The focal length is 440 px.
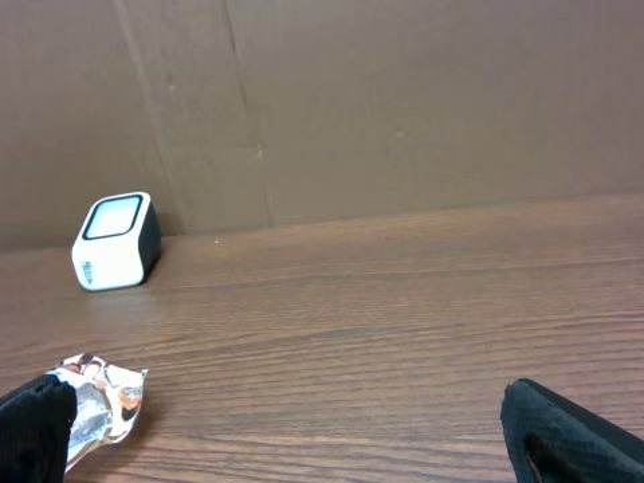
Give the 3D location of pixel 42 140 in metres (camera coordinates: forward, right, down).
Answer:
(0.640, -0.430, -0.156)

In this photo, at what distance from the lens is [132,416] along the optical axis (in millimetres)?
318

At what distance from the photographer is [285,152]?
60.0 centimetres

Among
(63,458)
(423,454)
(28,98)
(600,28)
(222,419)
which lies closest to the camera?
(63,458)

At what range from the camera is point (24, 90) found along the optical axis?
607 mm

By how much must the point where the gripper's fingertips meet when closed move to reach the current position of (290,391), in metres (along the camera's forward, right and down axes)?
(0.252, -0.020, 0.085)

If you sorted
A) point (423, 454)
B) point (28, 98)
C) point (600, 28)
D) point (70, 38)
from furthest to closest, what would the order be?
1. point (28, 98)
2. point (70, 38)
3. point (600, 28)
4. point (423, 454)

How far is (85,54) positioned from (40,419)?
0.630 meters

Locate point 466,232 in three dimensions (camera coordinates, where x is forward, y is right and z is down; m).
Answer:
(0.540, 0.175, -0.011)

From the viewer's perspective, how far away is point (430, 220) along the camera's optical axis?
0.586m

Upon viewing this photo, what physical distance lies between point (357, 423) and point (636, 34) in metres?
0.509

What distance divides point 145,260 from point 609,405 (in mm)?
497

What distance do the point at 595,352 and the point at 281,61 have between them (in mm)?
455

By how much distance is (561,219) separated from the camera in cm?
53.5

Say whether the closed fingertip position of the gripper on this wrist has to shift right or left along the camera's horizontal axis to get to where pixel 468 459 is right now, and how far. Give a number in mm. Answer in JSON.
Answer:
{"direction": "right", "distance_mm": 96}

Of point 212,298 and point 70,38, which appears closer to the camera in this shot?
point 212,298

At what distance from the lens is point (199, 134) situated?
60.4cm

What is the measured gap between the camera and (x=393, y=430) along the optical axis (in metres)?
0.301

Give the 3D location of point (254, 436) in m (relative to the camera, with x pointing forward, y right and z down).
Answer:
(0.312, -0.049, 0.141)

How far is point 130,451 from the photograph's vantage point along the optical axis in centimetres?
31.4

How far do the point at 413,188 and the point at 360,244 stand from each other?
0.119 m

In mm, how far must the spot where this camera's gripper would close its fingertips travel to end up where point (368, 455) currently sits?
221

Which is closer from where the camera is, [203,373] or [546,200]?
[203,373]

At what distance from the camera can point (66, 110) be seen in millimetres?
612

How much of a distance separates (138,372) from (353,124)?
0.389m

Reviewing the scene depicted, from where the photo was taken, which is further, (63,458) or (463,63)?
(463,63)

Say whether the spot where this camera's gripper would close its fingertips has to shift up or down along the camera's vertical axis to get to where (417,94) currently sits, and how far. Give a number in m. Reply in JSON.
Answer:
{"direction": "up", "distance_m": 0.217}
